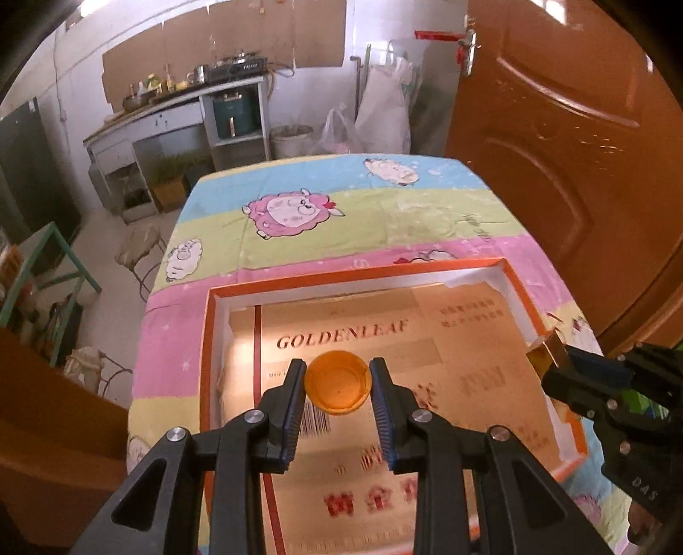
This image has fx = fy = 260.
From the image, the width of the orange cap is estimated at 30 millimeters.
